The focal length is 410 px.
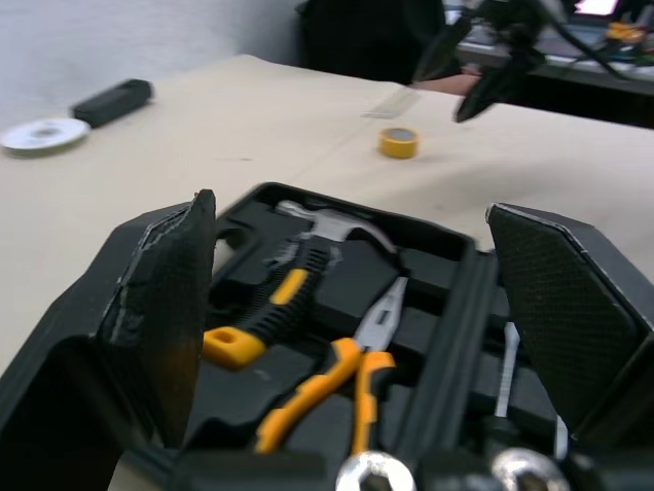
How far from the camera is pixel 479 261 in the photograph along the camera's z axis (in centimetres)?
28.3

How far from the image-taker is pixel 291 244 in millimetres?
298

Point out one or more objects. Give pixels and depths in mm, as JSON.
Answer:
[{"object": "pliers", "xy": [335, 375], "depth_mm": 204}]

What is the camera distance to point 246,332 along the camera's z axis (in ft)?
0.74

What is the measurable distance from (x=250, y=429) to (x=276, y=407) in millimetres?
15

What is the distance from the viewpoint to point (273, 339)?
0.747 feet

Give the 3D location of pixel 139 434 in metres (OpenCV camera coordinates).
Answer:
(-0.030, 0.030, 0.065)

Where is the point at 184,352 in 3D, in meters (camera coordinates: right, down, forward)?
(-0.026, 0.019, 0.073)

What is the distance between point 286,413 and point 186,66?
0.72 meters

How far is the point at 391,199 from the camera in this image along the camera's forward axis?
1.304 ft

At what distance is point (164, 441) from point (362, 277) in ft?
0.68

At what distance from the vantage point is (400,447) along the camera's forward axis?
0.17 metres

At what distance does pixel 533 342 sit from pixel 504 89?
13.63 inches

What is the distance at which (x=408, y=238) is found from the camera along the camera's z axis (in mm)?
314

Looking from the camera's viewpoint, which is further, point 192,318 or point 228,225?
point 228,225

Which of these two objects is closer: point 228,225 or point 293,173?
point 228,225

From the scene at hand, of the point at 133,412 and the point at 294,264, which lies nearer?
the point at 133,412

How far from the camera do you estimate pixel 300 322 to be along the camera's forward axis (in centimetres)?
24.3
